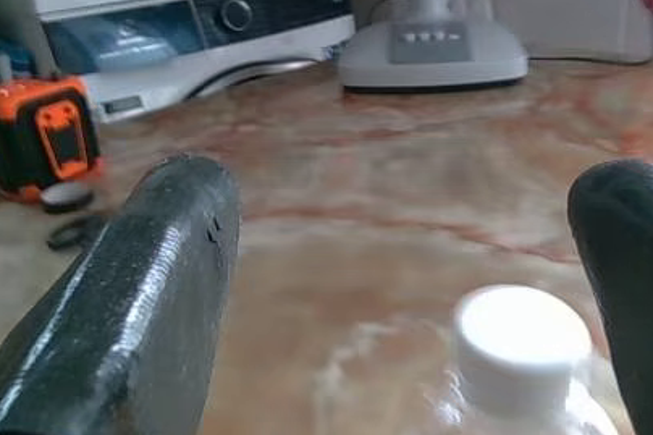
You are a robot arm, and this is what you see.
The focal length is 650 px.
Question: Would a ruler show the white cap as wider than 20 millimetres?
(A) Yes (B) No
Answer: A

